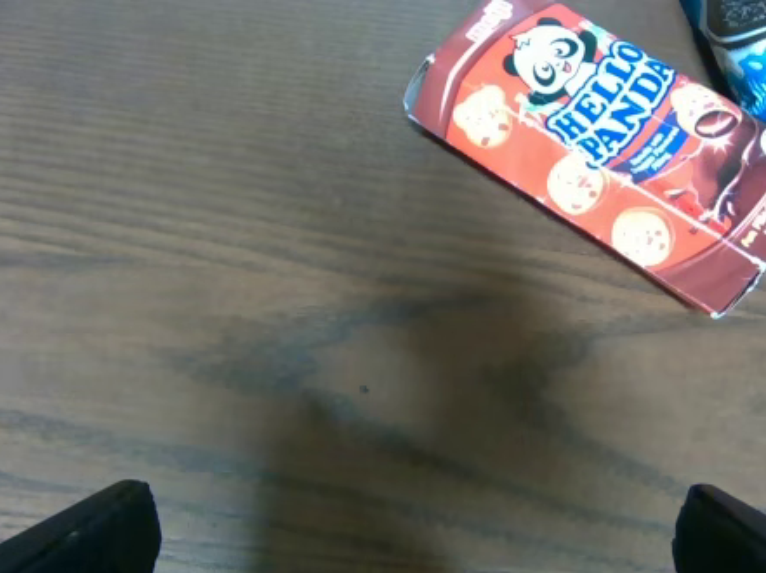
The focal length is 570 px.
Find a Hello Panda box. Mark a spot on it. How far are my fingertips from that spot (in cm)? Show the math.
Where the fingertips would meet: pixel (407, 514), depth ≈ 9.5 cm
Hello Panda box: pixel (615, 148), depth ≈ 19.8 cm
Ahead = object depth − fingertip depth = 19.8 − 9.5 = 10.3 cm
Right of the fingertips ≈ 7.2 cm
Down from the fingertips ≈ -9.2 cm
Distance = √(ahead² + right² + down²) = √(10.3² + 7.2² + (-9.2)²) = 15.6 cm
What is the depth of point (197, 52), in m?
0.26
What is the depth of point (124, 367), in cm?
20.2
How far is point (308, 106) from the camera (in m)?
0.25
